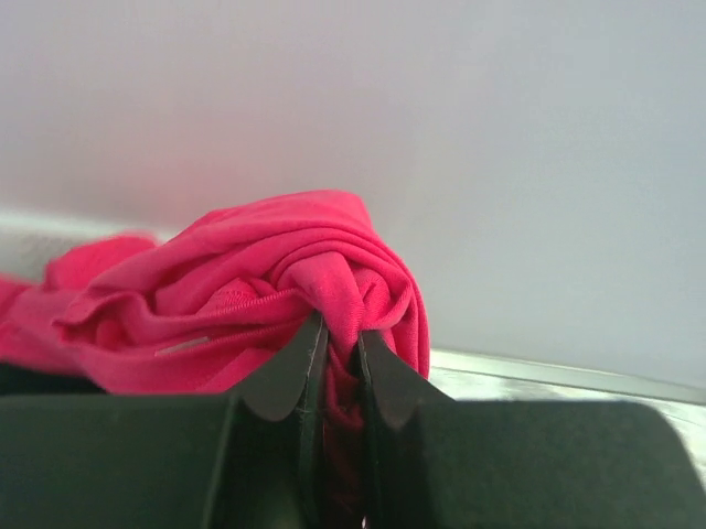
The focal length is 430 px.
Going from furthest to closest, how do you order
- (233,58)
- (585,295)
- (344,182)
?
(585,295) → (344,182) → (233,58)

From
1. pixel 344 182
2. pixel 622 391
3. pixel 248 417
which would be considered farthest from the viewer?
pixel 622 391

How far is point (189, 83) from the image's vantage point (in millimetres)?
276

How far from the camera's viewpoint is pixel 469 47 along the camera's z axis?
0.251 meters

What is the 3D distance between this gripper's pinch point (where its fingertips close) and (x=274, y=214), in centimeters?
4.6

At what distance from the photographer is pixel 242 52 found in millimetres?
259

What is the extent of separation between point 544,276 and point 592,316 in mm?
100

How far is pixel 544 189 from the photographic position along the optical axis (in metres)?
0.332

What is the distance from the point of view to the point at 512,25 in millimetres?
241

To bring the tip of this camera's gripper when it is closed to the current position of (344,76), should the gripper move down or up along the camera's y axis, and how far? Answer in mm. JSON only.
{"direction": "up", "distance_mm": 138}

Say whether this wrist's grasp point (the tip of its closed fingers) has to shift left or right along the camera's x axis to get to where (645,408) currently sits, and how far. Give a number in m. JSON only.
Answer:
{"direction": "right", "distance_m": 0.025}

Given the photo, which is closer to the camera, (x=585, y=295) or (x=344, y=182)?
(x=344, y=182)

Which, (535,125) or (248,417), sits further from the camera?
(535,125)

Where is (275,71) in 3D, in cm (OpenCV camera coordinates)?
(-4.3, -12.3, 26.7)

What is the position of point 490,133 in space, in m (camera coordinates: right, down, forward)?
(0.101, -0.093, 0.296)

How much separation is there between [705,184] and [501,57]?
0.648 feet

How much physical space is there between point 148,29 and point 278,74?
7.8 centimetres

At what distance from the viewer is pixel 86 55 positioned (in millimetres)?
263

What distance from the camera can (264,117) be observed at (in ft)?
0.966

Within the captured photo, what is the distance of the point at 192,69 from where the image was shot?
26.9 centimetres

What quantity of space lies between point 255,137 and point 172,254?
0.176 meters

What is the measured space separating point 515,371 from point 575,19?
391 millimetres

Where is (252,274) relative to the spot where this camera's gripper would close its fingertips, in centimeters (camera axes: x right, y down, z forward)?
(-3.1, -1.6, 0.1)

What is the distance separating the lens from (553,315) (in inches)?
18.30

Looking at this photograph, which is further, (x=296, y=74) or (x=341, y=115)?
(x=341, y=115)

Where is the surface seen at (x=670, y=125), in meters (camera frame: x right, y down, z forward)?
(0.216, -0.095, 0.283)

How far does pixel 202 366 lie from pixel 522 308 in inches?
15.38
